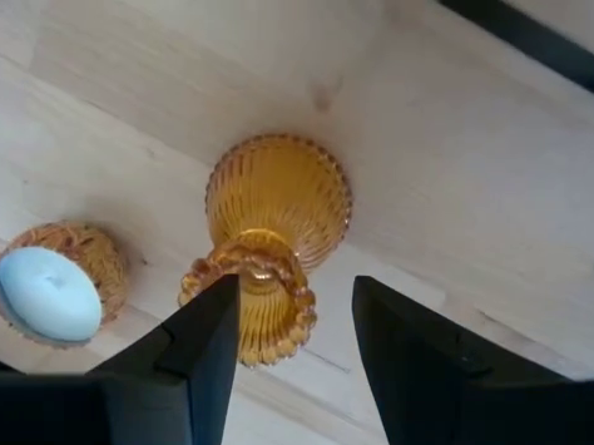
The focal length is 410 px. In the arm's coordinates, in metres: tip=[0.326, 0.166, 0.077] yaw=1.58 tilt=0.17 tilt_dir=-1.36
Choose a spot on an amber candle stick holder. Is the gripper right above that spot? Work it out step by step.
Amber candle stick holder: pixel (277, 189)
Where the gripper would land: (306, 268)
Gap right in the picture ≈ -0.014 m
Gap up in the picture ≈ 0.011 m
Picture right, in the arm's axes = (cos(yaw), sin(yaw)) = (cos(1.58), sin(1.58)) = (-0.009, 1.000)
Picture up, in the arm's axes = (-sin(yaw), cos(yaw)) = (-1.000, -0.009)
Move = gap right × picture right + gap up × picture up = -0.014 × (-0.009, 1.000) + 0.011 × (-1.000, -0.009) = (-0.011, -0.014) m
Target = tip + move = (0.326, 0.166) + (-0.011, -0.014) = (0.315, 0.152) m
Distance to move = √((-0.011)² + (-0.014)²) = 0.018 m
Lined up (within 0.02 m)? 0.018 < 0.02, so yes
